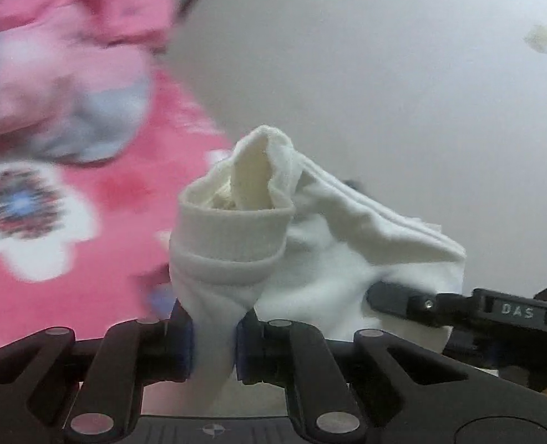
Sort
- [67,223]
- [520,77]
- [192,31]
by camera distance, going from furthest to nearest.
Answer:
[192,31], [520,77], [67,223]

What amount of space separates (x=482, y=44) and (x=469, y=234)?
0.669m

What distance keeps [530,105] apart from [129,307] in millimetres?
1368

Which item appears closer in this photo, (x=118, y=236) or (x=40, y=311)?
(x=40, y=311)

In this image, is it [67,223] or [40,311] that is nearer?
[40,311]

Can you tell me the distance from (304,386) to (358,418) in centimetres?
1.3

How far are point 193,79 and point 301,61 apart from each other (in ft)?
1.944

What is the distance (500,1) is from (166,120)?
1227 millimetres

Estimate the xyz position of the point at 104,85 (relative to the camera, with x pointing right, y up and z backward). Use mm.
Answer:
(-284, 236, -651)

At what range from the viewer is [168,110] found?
0.953 m

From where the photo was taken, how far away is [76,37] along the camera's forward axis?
713 millimetres

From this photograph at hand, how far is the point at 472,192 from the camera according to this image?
1361 mm

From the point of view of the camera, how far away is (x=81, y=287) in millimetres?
484

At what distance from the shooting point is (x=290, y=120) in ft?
5.628

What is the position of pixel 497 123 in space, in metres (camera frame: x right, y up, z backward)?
(0.783, 0.329, -1.277)

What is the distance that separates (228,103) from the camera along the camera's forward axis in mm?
1871

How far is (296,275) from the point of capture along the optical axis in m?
0.172

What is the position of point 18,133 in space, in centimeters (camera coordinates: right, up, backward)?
(-36.4, 12.8, -51.6)

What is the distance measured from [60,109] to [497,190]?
1.340 meters

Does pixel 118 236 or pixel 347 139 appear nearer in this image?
pixel 118 236

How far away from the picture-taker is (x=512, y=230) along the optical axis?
4.263 ft

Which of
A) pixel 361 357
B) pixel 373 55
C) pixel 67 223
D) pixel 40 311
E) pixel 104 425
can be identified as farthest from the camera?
pixel 373 55

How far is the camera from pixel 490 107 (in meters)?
1.278
